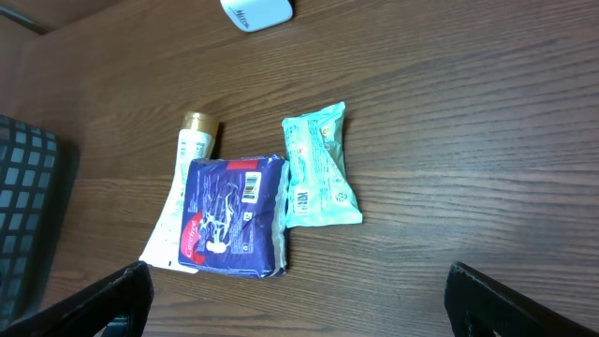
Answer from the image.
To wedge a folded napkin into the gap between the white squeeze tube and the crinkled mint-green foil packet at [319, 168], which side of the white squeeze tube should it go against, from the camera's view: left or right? Right.
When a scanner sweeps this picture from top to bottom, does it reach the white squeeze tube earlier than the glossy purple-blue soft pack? Yes.
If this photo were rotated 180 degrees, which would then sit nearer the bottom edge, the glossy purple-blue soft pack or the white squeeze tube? The white squeeze tube.
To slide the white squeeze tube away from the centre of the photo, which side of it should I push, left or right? Right.
